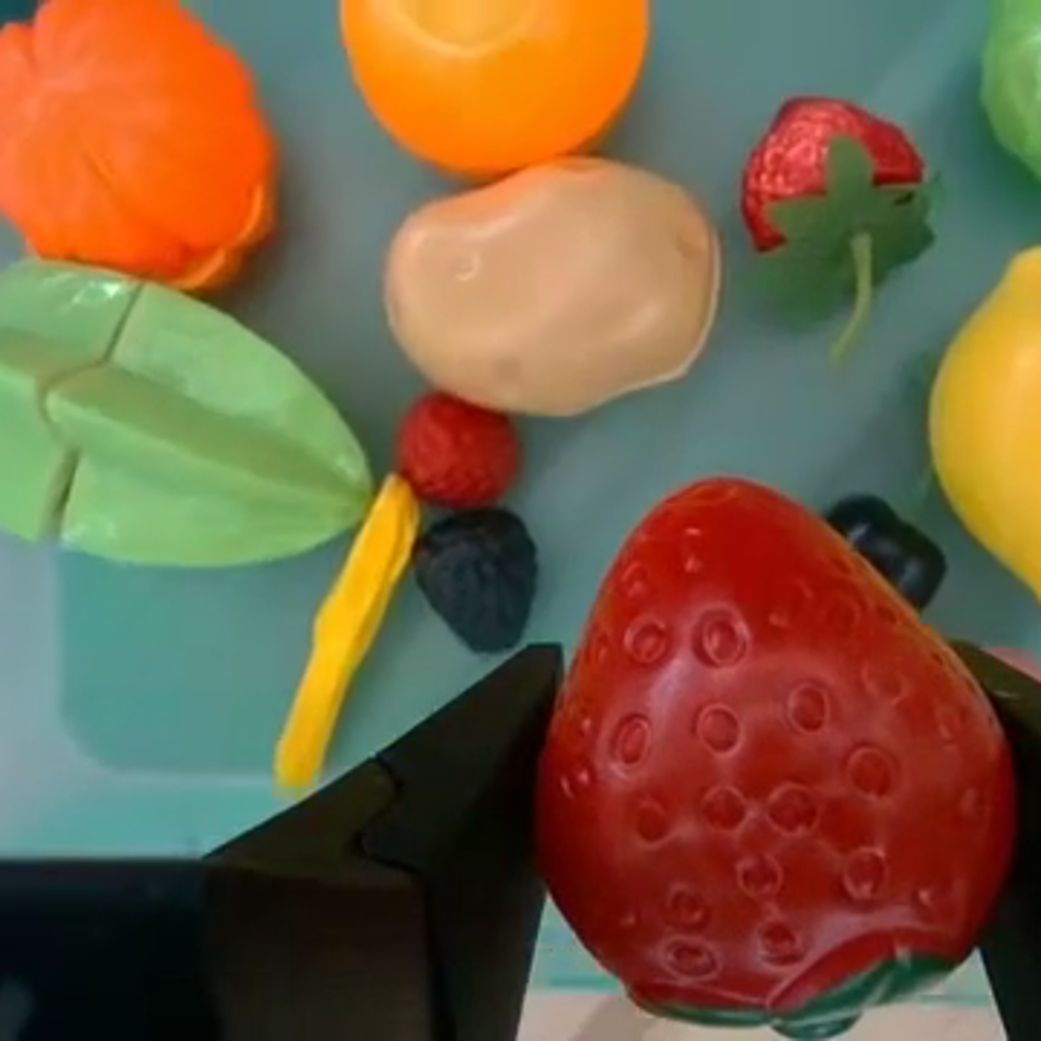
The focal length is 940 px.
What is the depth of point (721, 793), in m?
0.070
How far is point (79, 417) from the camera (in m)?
0.146
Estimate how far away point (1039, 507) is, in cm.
14.9
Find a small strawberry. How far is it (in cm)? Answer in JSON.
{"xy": [831, 198], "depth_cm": 15.9}
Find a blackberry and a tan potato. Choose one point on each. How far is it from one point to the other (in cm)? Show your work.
Blackberry: pixel (475, 573), depth ≈ 16.9 cm
Tan potato: pixel (550, 281), depth ≈ 15.2 cm
Difference in the image plane ≈ 5.1 cm
Depth difference = 16.9 - 15.2 = 1.7 cm
Distance = √(difference in the image plane² + depth difference²) = √(5.1² + 1.7²) = 5.4 cm
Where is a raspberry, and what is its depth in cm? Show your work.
Position in the image: (458, 449)
Edges: (396, 435), (516, 477)
Apparent size = √((516 - 396)² + (477 - 435)²) = 127 px
Actual size ≈ 2.3 cm
Distance = focal length × actual size / apparent size = 940 × 2.3 / 127 = 17.0 cm
